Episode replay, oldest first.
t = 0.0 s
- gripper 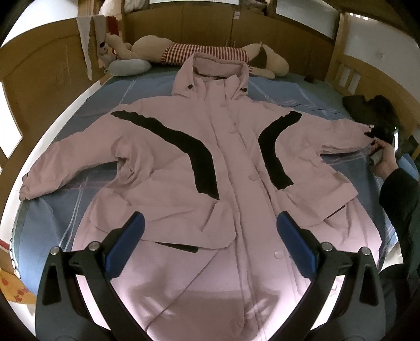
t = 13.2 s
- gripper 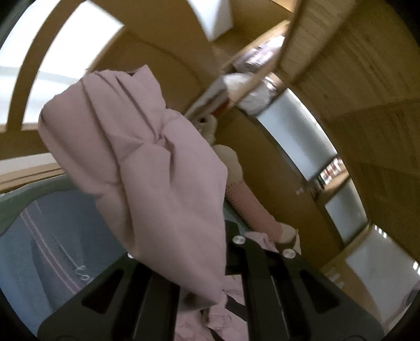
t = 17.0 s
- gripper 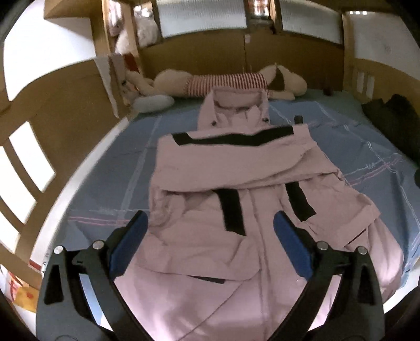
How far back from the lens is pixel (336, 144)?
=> 473 mm
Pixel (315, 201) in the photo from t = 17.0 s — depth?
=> 284 mm
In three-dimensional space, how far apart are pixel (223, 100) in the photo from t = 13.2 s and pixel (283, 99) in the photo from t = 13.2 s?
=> 653 mm
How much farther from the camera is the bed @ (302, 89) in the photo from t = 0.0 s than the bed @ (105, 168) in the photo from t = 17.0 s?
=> 207 mm
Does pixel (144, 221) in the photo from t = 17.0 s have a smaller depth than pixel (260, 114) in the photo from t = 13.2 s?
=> yep
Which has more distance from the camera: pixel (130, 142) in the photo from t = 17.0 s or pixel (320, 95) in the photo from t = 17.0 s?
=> pixel (320, 95) in the photo from t = 17.0 s
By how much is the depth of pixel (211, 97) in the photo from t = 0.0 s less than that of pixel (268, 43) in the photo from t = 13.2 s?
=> 509 mm
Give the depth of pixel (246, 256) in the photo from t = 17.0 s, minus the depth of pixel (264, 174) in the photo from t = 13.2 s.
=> -1003 mm
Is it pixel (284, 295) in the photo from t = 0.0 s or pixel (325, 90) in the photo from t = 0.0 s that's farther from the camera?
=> pixel (325, 90) in the photo from t = 0.0 s
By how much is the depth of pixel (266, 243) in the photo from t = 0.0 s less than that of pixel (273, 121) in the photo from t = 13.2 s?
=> 1002 mm
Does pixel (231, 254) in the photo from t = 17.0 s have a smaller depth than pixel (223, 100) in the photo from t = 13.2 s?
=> yep
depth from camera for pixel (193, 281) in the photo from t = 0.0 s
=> 165 mm
